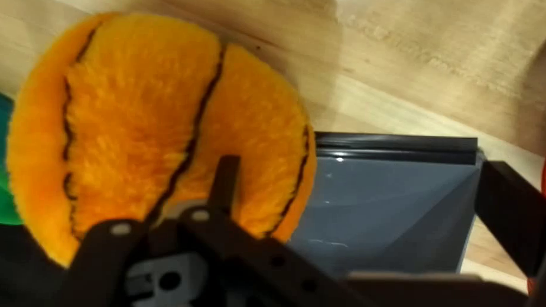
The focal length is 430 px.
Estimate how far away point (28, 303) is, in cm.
202.9
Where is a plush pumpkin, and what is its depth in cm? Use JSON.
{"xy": [145, 113], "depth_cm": 15.1}
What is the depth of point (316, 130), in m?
0.248
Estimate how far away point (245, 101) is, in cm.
16.2
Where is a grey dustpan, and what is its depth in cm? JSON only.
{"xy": [378, 206], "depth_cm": 29.1}
